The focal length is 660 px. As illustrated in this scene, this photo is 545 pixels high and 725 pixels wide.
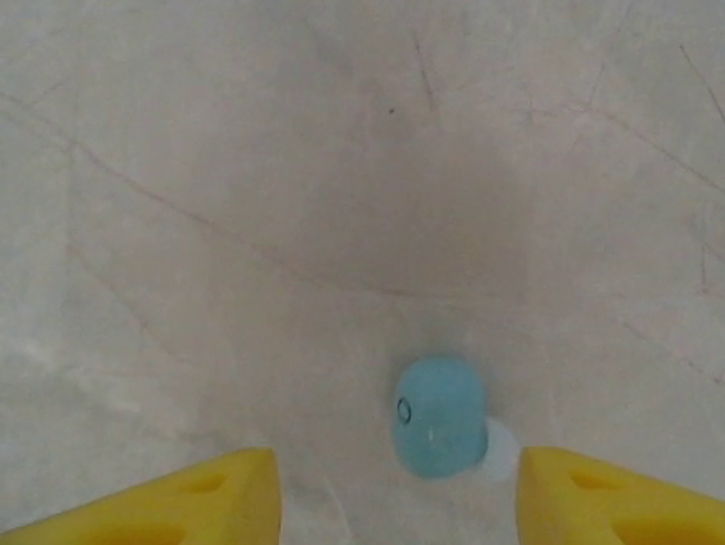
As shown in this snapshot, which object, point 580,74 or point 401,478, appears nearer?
point 580,74

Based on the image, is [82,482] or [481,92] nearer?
[481,92]

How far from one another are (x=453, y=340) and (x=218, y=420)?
0.149ft

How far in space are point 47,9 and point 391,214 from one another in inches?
2.34

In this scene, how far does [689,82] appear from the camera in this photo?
0.100m

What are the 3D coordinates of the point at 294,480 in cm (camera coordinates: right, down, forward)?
(-1.3, 3.9, 12.8)

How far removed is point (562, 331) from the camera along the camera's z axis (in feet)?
0.382

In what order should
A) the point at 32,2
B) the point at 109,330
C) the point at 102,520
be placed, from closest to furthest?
the point at 102,520 < the point at 32,2 < the point at 109,330

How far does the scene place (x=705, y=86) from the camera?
0.100 meters

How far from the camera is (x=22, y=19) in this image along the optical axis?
0.095 metres

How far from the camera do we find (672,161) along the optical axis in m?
0.105

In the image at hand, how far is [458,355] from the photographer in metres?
0.118

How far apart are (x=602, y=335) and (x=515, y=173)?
0.035m

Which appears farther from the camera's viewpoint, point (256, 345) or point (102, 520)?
point (256, 345)

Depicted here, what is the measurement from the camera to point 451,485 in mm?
129

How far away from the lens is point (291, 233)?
10.8 cm

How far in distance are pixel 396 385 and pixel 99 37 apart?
2.95 inches

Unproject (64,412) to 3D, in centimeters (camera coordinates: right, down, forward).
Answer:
(-5.3, 2.5, 12.1)

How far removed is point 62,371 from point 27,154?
0.127 feet

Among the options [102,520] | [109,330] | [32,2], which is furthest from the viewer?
[109,330]

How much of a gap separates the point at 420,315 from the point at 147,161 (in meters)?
0.052

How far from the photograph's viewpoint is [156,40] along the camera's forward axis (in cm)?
9.6

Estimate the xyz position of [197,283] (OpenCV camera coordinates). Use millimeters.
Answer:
(-28, 2, 111)
